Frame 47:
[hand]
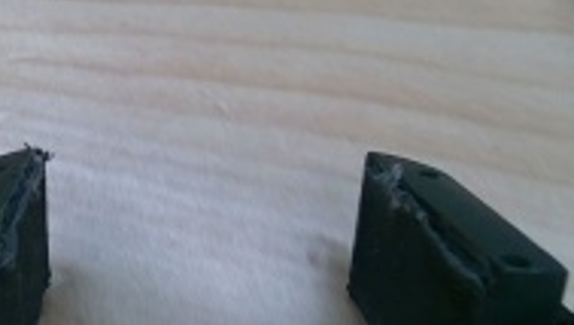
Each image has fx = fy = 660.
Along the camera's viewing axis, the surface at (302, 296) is 11.1 centimetres out.
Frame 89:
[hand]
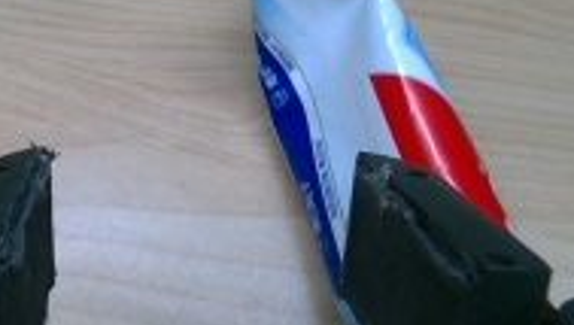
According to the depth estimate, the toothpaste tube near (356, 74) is 16.7 centimetres from the camera.
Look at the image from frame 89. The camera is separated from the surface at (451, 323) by 7.7 centimetres.
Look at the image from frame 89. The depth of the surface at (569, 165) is 19.8 centimetres.
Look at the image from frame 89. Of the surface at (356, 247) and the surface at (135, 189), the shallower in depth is the surface at (356, 247).
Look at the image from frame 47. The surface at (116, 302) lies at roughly 10.5 centimetres from the camera.
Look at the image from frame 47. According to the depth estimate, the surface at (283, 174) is 12.2 centimetres from the camera.
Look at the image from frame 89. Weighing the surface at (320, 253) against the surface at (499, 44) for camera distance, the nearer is the surface at (320, 253).
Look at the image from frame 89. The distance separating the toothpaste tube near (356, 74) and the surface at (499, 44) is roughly 7.6 centimetres.
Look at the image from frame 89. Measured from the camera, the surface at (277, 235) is 17.7 centimetres away.
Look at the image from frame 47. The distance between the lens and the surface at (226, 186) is 11.9 centimetres.
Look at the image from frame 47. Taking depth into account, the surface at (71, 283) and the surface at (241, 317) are 2.9 centimetres apart.
